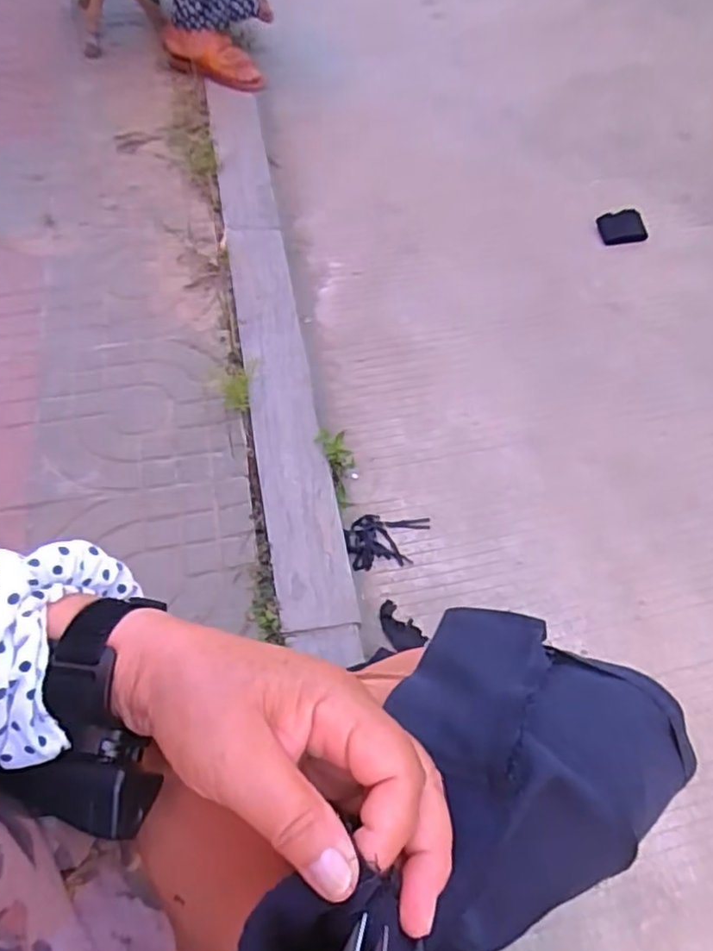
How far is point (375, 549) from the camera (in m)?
1.02
